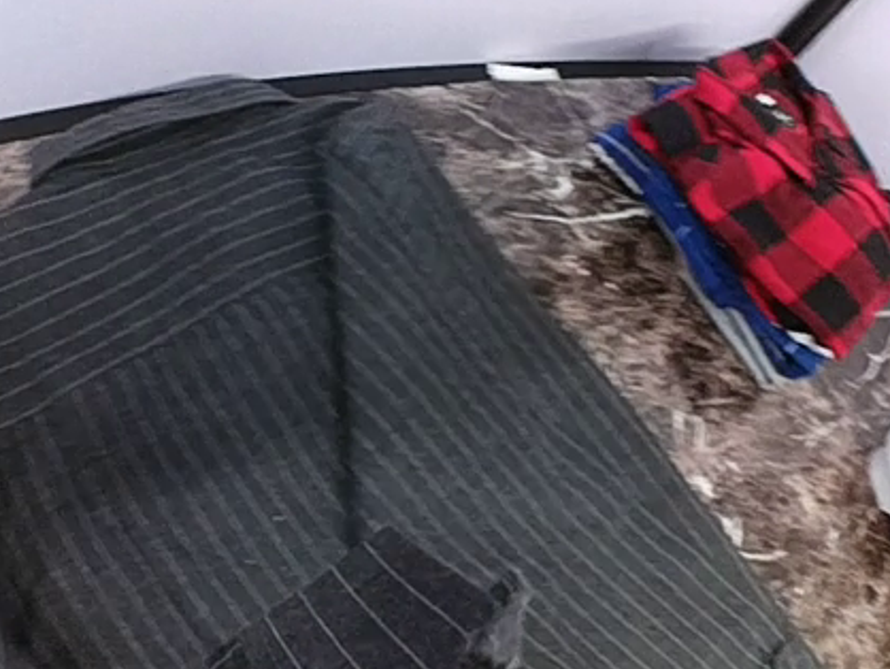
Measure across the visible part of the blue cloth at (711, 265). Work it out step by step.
True span ≈ 22.3 cm
Endpoints: (601, 134), (804, 375)
Span in pixels = √((804 − 601)² + (375 − 134)²) = 315 px
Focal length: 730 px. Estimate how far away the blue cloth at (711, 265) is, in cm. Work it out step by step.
Depth = focal length × true span ÷ span in pixels = 730 × 22.3 ÷ 315 = 51.7 cm
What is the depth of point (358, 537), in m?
0.316
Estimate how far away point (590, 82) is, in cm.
58.1
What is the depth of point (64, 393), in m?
0.290
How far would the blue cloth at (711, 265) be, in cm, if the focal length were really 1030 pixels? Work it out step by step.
Depth = focal length × true span ÷ span in pixels = 1030 × 22.3 ÷ 315 = 72.9 cm
